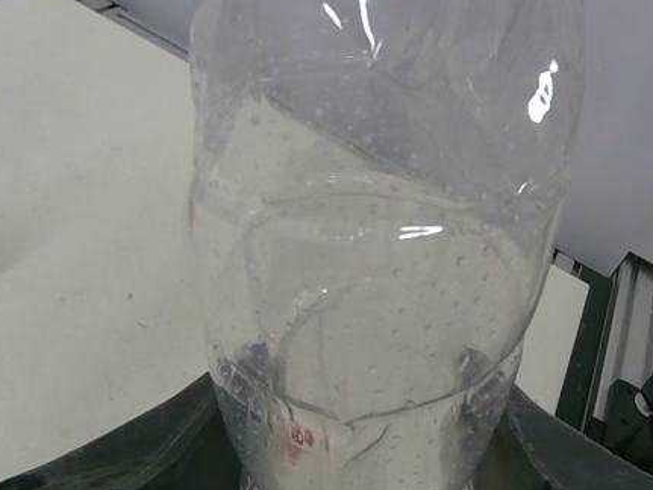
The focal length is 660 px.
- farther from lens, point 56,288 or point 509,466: Point 56,288.
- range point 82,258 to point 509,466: 487 mm.
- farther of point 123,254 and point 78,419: Point 123,254.
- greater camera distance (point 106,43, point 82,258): Point 106,43.
